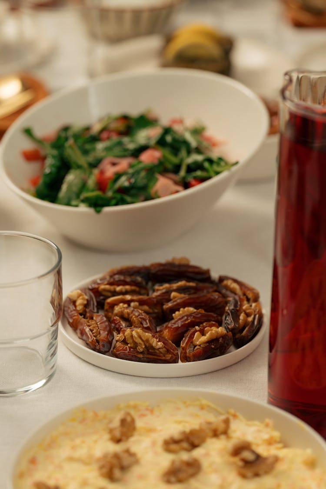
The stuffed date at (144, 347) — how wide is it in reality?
~2.2 centimeters
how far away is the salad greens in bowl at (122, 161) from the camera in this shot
~86.5 centimeters
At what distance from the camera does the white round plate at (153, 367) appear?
~65.9 centimeters
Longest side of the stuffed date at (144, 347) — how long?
~4.5 centimeters
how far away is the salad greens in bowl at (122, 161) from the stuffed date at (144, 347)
~25.1 centimeters
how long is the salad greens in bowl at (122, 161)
~18.9 centimeters
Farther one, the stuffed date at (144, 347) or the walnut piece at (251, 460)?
The stuffed date
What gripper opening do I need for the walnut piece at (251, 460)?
~1.7 centimeters
